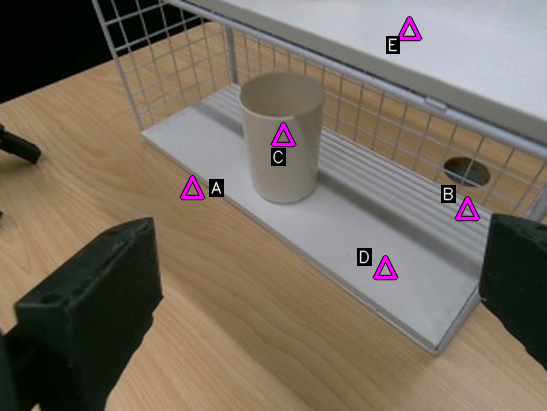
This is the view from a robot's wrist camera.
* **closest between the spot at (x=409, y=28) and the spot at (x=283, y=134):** the spot at (x=409, y=28)
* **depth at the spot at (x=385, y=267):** 305mm
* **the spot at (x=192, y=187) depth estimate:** 400mm
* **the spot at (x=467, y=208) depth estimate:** 344mm
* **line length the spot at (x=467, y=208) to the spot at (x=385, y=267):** 110mm
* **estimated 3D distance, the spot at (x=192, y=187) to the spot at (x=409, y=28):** 274mm
